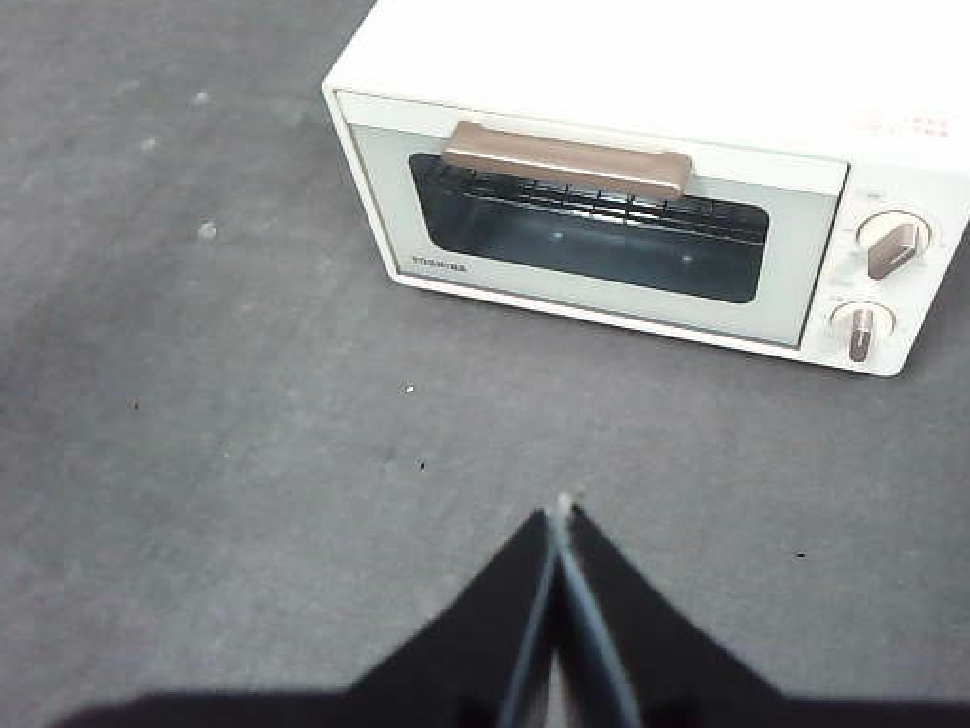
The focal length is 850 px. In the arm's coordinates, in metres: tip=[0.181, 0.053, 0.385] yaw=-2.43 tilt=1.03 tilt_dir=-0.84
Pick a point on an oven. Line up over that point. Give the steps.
Oven: at (682, 156)
Spot straight below the gripper: below the image
Gap right in the image ≈ 0.058 m
Gap up in the image ≈ 0.302 m
Image right, in the arm's axes = (cos(yaw), sin(yaw)) = (cos(-2.43), sin(-2.43)) = (-0.757, -0.653)
Image up, in the arm's axes = (-sin(yaw), cos(yaw)) = (0.653, -0.757)
Move = gap right · image right + gap up · image up = 0.058 · (-0.757, -0.653) + 0.302 · (0.653, -0.757) = (0.153, -0.266) m
New position = tip + move = (0.181, 0.053) + (0.153, -0.266) = (0.334, -0.213) m
Length of the move = √(0.153² + (-0.266)²) = 0.307 m
Lined up to begin with (within 0.02 m)? 0.307 ≥ 0.02, so no
